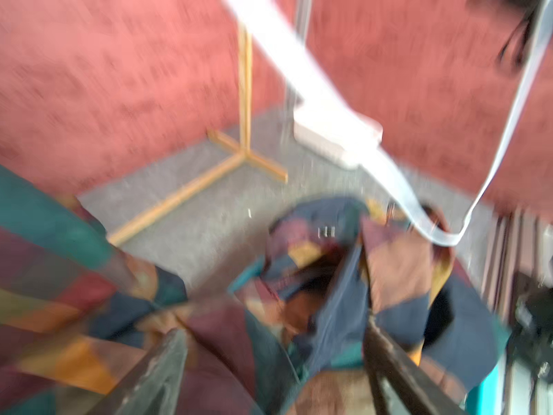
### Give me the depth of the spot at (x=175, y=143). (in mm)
~603 millimetres

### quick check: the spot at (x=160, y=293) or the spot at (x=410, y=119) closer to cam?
the spot at (x=160, y=293)

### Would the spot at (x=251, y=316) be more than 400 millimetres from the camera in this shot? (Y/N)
N

